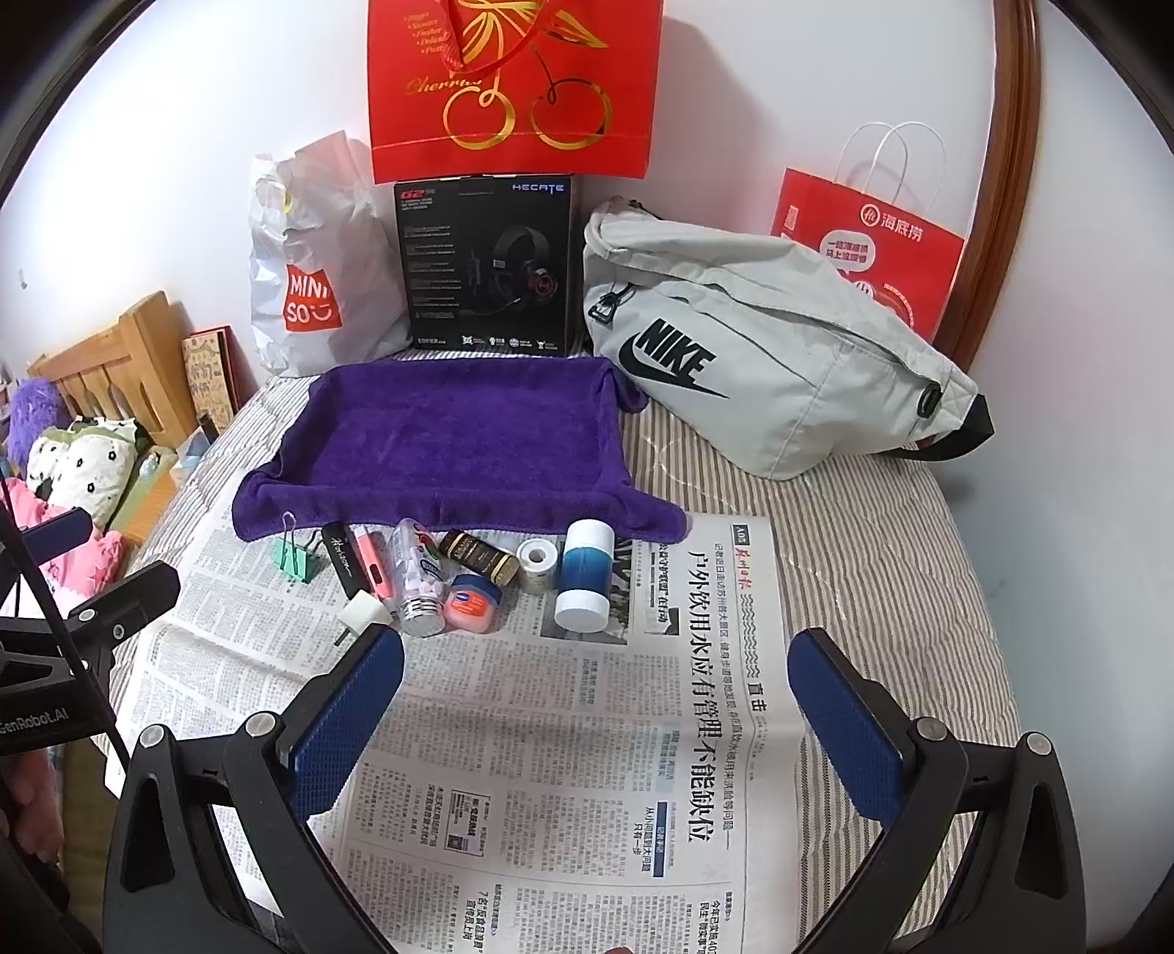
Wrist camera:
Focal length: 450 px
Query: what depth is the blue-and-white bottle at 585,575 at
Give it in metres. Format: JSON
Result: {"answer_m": 0.297}
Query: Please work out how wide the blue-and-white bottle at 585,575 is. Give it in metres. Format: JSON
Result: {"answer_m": 0.036}
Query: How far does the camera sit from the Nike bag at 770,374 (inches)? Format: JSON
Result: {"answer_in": 13.7}
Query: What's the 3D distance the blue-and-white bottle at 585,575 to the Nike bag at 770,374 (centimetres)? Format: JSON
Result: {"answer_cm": 22.4}
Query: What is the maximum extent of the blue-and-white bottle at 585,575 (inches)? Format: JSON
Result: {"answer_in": 3.2}
